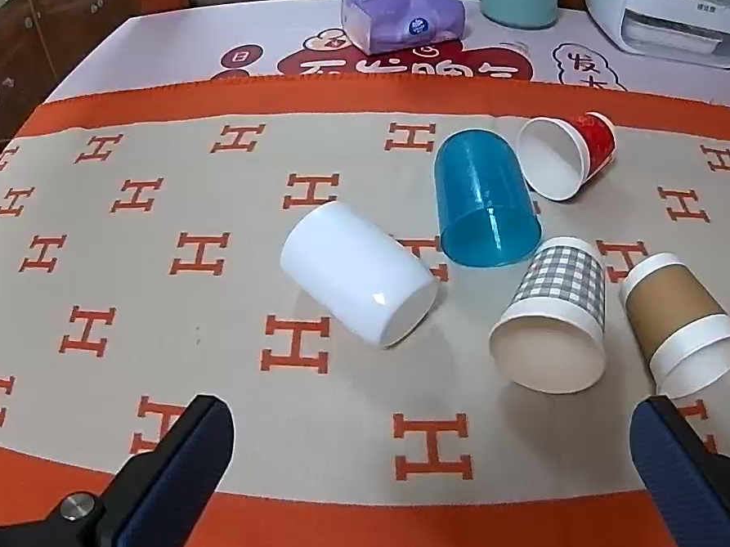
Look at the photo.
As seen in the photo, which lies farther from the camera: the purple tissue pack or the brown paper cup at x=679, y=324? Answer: The purple tissue pack.
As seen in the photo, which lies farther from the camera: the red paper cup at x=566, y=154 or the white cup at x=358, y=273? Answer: The red paper cup.
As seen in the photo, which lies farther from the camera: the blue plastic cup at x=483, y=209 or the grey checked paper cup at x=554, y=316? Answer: The blue plastic cup.
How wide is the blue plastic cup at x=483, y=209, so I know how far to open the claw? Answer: 69 mm.
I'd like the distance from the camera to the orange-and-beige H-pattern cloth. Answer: 325 mm.
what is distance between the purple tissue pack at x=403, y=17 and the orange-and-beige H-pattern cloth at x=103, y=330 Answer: 476 mm.
